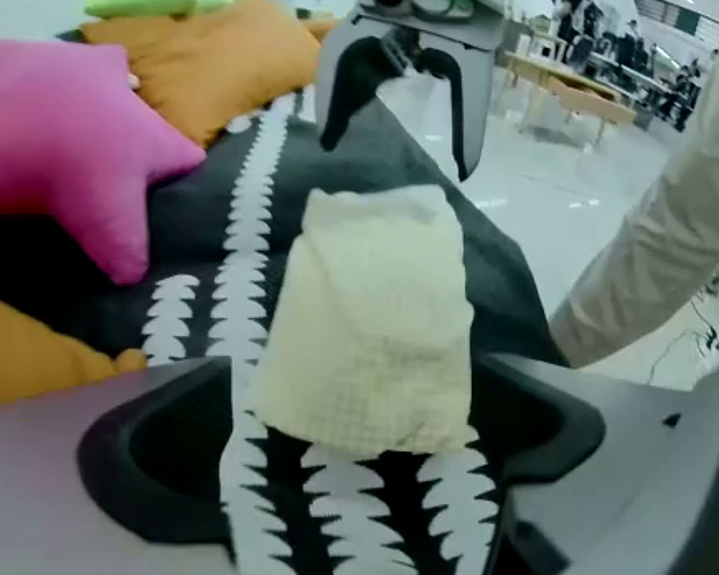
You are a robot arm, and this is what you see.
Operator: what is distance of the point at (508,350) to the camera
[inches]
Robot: Around 7.6 inches
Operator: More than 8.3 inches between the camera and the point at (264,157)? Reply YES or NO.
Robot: YES
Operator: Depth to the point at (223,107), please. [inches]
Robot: Around 12.8 inches
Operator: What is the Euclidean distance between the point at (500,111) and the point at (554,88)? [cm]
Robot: Around 63.3 centimeters
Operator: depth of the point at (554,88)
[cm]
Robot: Around 104.2 centimeters
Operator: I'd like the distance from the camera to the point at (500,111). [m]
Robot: Around 1.627 meters
